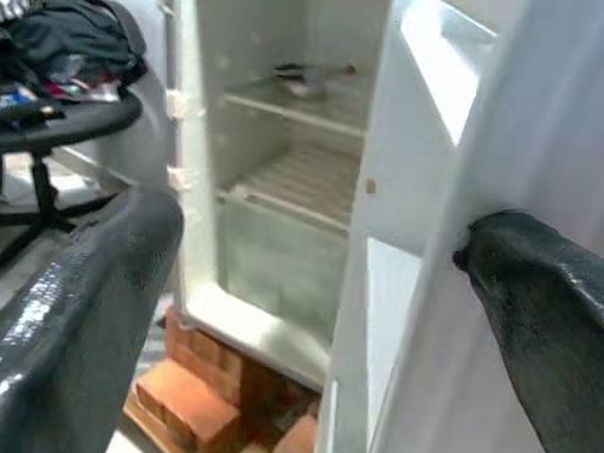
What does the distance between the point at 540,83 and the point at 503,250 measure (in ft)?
0.105

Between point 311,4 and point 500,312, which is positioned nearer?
point 500,312

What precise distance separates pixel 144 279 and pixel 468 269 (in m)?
0.065

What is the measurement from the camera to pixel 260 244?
0.865m

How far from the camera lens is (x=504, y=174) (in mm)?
98

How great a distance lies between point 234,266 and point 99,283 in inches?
34.16

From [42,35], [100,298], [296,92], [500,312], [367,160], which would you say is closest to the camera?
[100,298]

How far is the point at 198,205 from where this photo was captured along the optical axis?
83.5cm

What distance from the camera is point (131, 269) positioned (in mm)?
74

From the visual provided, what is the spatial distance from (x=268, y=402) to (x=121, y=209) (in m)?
1.014

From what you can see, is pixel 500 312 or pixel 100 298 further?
pixel 500 312

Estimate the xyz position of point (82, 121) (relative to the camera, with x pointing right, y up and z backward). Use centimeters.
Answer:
(-51.5, 24.6, -109.9)

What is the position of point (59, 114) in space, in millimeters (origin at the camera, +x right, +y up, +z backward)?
(-559, 259, -1078)

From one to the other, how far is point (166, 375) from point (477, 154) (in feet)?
3.313

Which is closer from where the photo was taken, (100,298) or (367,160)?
(100,298)

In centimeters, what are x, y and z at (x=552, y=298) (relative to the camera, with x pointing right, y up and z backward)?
(3.7, -1.1, -7.3)

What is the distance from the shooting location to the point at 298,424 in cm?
80.1

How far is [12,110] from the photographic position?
100.1 cm

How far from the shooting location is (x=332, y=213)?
0.787 m

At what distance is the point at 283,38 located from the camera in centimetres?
86.6

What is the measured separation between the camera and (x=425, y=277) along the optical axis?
11.2cm

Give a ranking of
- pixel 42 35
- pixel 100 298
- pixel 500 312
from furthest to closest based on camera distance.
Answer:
pixel 42 35, pixel 500 312, pixel 100 298

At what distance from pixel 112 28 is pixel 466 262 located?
132.0cm
